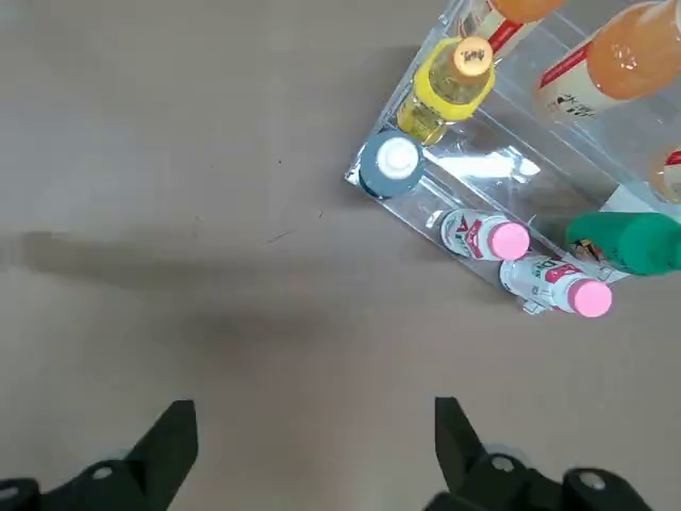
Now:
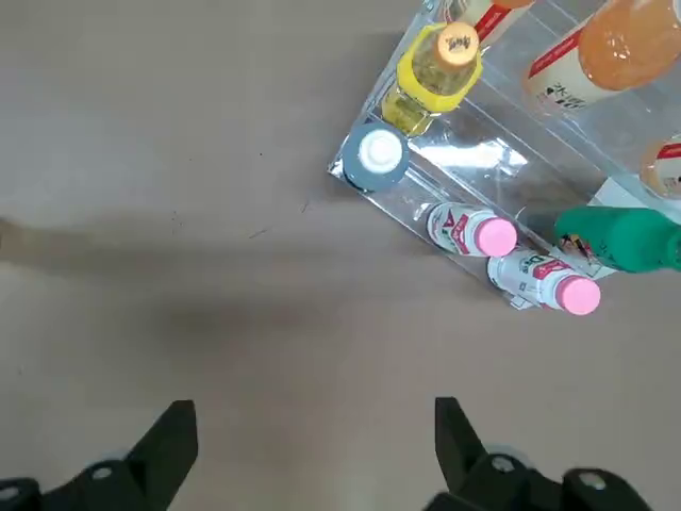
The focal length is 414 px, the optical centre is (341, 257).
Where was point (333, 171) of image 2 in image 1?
[350, 179]
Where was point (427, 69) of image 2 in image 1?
[443, 80]
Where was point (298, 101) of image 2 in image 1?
[316, 112]
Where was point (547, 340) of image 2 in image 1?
[560, 345]
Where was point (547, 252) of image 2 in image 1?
[559, 257]
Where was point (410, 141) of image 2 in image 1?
[425, 149]
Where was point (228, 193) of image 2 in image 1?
[248, 199]
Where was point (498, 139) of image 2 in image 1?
[510, 148]
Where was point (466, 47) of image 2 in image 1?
[480, 59]
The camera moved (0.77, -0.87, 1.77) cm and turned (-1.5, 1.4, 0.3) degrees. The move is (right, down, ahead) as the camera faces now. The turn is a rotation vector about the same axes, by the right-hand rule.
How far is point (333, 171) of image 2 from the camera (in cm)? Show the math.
In image 1: (350, 179)
Lens distortion: small
Without the rotation = (350, 179) rotated by (1.5, -1.4, -0.3) degrees = (339, 168)
Disparity in x = 339 - 333 = 6 px, too small to triangulate
Estimated depth ≈ 59.6 cm
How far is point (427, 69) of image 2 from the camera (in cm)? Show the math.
In image 1: (443, 80)
Lens distortion: small
Without the rotation = (443, 80) rotated by (1.5, -1.4, -0.3) degrees = (432, 68)
Disparity in x = 432 - 427 = 5 px, too small to triangulate
Estimated depth ≈ 31.0 cm
